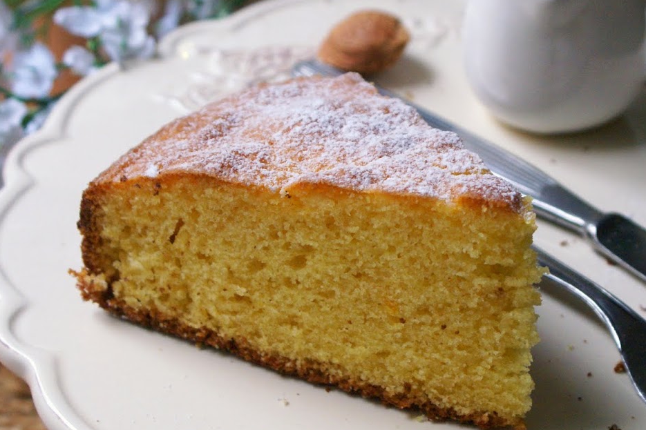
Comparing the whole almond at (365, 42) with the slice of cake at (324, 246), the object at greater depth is the whole almond.
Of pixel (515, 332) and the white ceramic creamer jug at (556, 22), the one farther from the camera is the white ceramic creamer jug at (556, 22).
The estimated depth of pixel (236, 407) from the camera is 17.9 in.
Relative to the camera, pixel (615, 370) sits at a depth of 18.3 in.
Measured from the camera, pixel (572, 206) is 20.0 in away.
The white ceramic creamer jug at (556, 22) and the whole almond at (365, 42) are 2.7 in apart.
